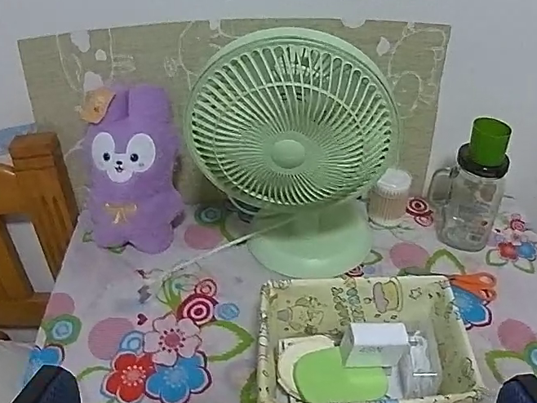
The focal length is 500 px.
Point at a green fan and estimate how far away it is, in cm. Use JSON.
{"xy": [294, 126], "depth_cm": 45.9}
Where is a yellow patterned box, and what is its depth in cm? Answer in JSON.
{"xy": [294, 306], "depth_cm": 52.0}
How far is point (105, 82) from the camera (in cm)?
63.8
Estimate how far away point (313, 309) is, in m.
0.522
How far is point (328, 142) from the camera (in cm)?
46.9
